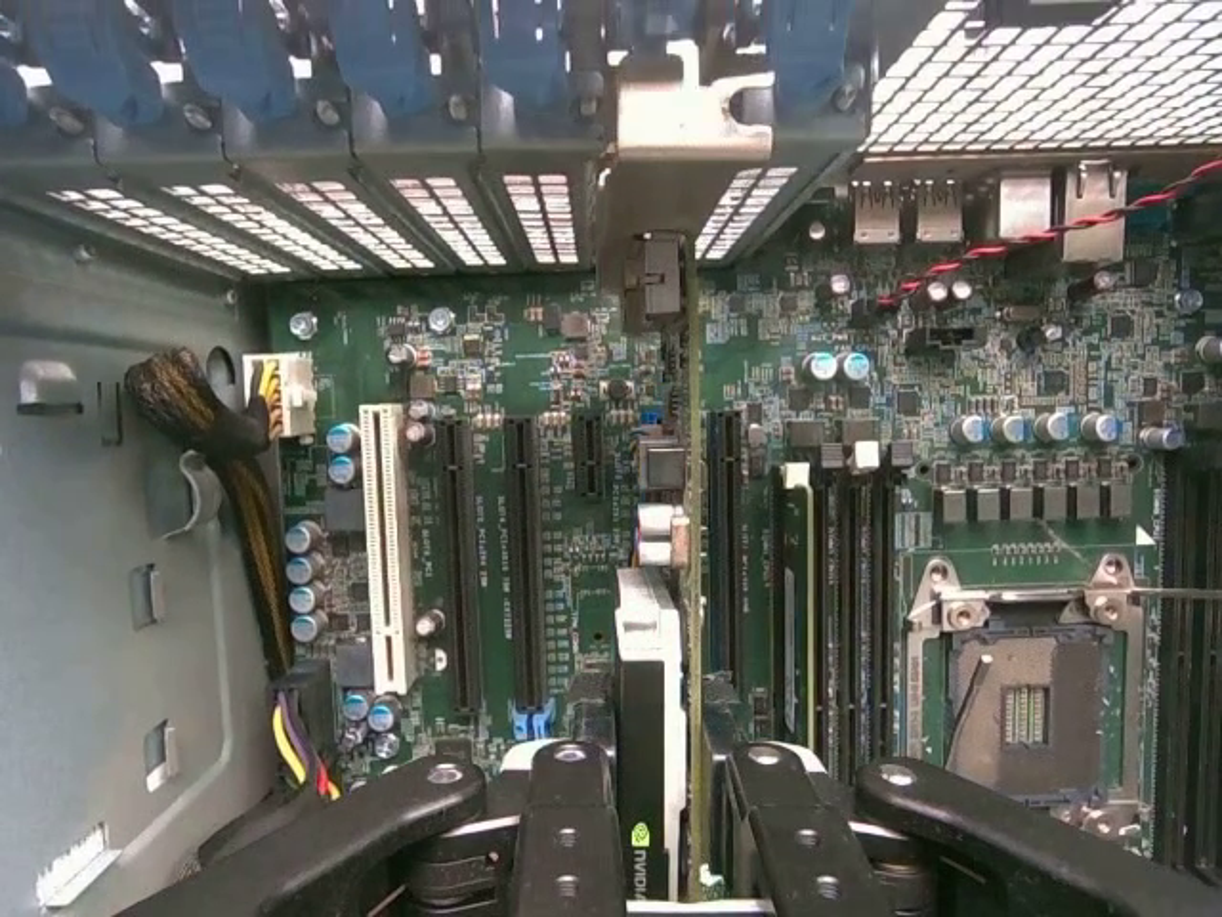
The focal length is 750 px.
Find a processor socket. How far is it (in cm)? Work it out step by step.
Position in the image: (1020, 707)
Edge pixels: (906, 680), (1140, 689)
Size in pixels = sqrt((1140 - 906)^2 + (689 - 680)^2) = 234 px
Physical size: about 7.6 cm
Depth = focal length * physical size / size in pixels = 750 * 7.6 / 234 = 24.4 cm
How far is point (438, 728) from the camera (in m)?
0.23
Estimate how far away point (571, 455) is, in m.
0.23
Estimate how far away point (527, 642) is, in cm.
23.0
